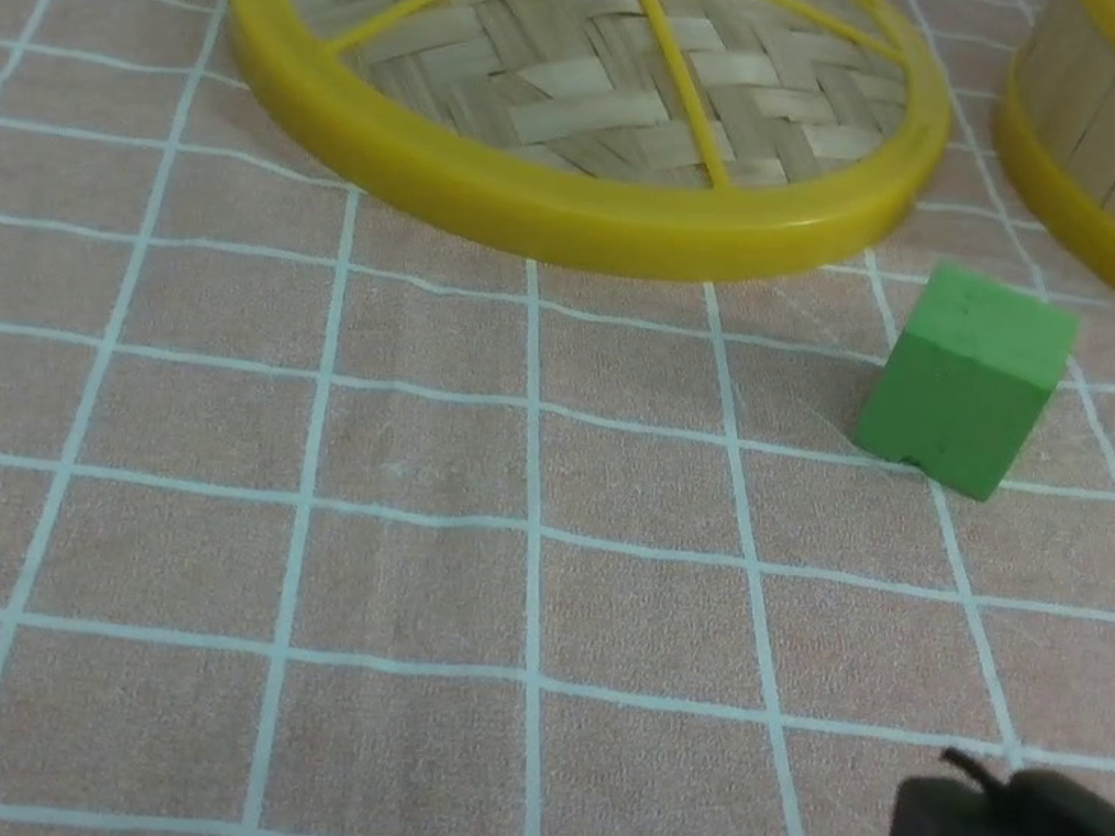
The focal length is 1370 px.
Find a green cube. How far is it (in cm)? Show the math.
Pixel: (970, 378)
Opposite edges: (922, 470), (1014, 291)
Size in pixels = √((1014 - 922)² + (470 - 291)²) = 201 px
True size ≈ 4.7 cm
Distance from the camera = focal length × true size / size in pixels = 1370 × 4.7 / 201 = 32.0 cm
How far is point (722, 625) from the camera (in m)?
0.283
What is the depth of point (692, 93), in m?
0.374
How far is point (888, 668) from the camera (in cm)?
28.3
